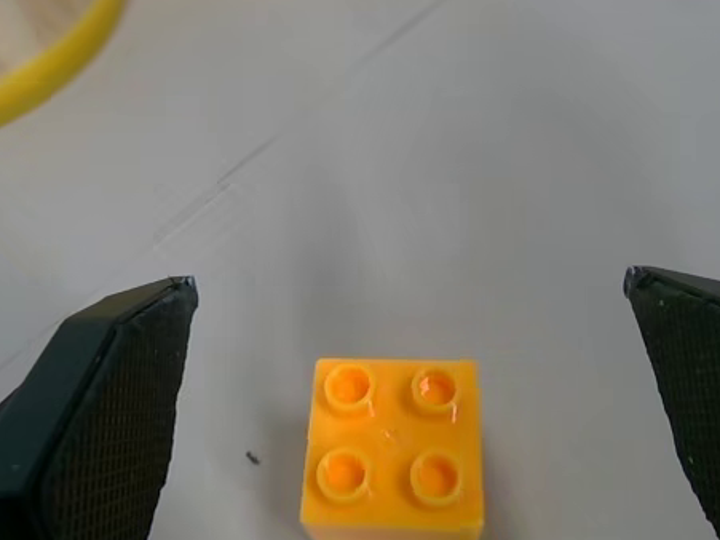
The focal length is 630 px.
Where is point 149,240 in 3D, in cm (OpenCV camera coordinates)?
(-7.0, -1.0, 20.8)

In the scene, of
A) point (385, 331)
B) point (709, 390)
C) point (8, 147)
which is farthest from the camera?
point (8, 147)

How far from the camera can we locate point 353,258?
0.197 meters

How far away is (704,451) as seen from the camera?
81 millimetres

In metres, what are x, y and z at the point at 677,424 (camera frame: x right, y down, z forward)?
(0.045, 0.022, 0.088)

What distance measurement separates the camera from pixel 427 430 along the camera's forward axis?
12.1cm

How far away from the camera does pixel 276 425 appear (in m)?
0.164

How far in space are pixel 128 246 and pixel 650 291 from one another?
16.5cm

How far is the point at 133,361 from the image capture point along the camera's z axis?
7.5 centimetres

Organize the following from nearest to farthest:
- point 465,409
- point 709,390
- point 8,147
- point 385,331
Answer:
point 709,390, point 465,409, point 385,331, point 8,147

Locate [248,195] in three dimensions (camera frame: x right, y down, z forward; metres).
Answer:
(-0.038, -0.026, 0.216)

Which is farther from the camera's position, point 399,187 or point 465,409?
point 399,187

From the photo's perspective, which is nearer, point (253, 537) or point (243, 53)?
point (253, 537)

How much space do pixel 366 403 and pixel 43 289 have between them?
0.130 meters

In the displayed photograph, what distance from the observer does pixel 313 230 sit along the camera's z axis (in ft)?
0.670

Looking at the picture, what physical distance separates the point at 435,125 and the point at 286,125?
55 mm

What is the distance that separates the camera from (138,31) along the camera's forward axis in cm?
27.8

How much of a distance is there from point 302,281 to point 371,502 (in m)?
0.090

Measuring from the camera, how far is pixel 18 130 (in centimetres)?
24.8

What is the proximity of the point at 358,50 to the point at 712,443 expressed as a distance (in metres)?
0.215

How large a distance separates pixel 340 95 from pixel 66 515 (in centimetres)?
20.4

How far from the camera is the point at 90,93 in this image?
25.8 centimetres

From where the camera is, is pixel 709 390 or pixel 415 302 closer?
pixel 709 390
